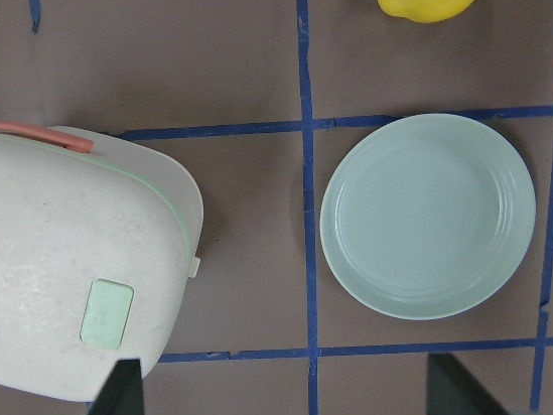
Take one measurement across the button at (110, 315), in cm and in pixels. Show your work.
Physical span ~ 2.5 cm
Endpoints: (86, 309), (126, 319)
Span in the image = sqrt((126 - 86)**2 + (319 - 309)**2) = 41 px
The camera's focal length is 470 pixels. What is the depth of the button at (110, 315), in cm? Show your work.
Distance = focal length * physical span / span in the image = 470 * 2.5 / 41 = 28.7 cm
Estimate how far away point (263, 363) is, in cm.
49.6
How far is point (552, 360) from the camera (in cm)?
49.0
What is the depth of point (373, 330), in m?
0.486
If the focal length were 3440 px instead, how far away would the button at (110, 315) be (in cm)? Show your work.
Distance = focal length * physical span / span in the image = 3440 * 2.5 / 41 = 209.8 cm
